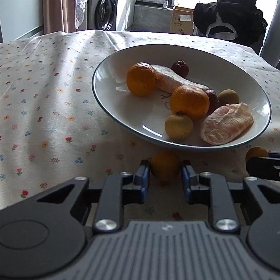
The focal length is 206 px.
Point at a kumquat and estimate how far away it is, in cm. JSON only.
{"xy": [165, 165], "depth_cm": 14.2}
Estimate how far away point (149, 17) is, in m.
2.552
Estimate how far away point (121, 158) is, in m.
0.182
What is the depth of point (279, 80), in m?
0.372
